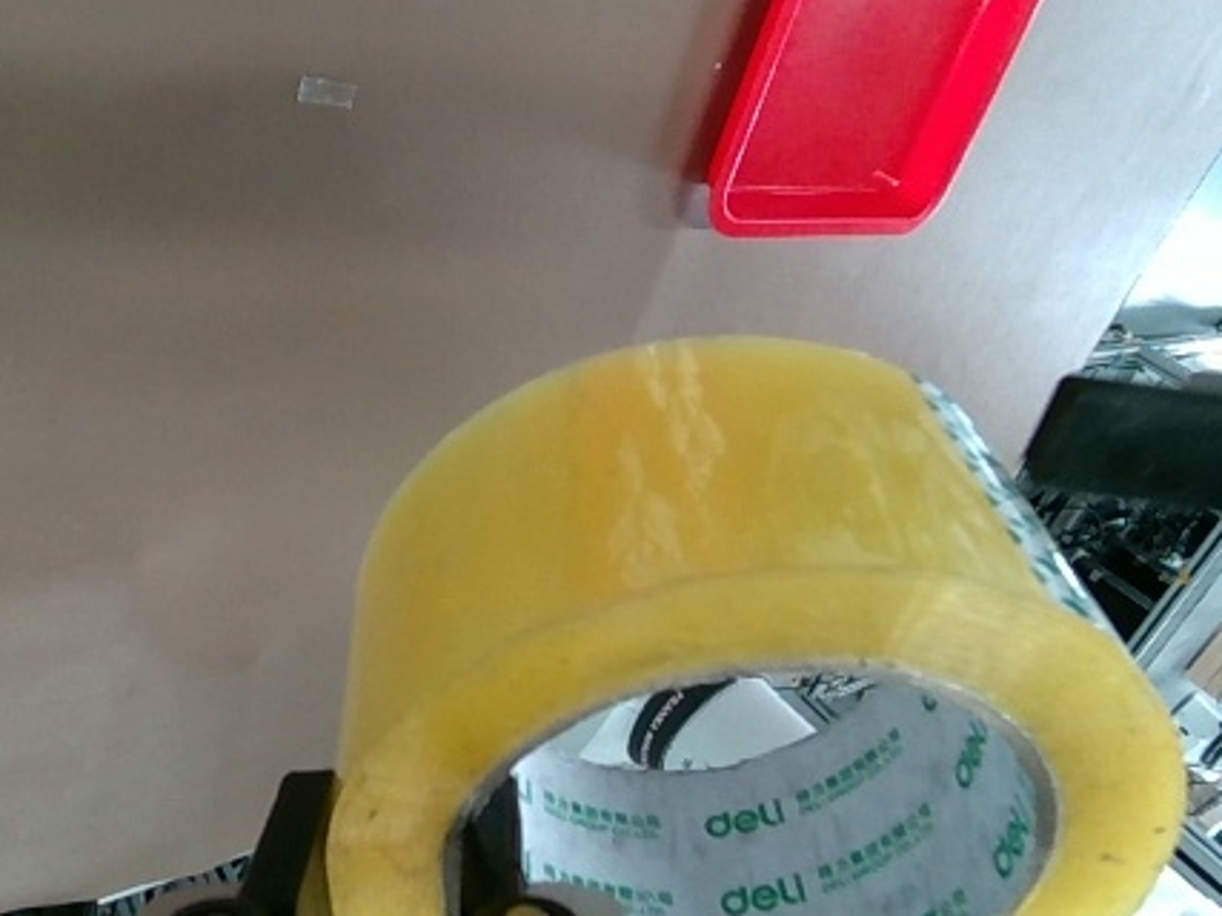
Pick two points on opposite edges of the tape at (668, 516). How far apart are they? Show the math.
Physical span ≈ 9.3 cm
Edges: (349, 681), (1150, 690)
Span in the image = √((1150 - 349)² + (690 - 681)²) = 801 px
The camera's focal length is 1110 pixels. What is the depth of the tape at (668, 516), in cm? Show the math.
Distance from the camera = focal length · physical span / span in the image = 1110 · 9.3 / 801 = 12.9 cm
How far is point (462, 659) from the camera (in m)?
0.120
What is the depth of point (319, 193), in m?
0.598
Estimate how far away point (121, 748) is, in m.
0.758
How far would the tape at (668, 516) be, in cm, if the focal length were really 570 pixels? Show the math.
Distance from the camera = focal length · physical span / span in the image = 570 · 9.3 / 801 = 6.6 cm
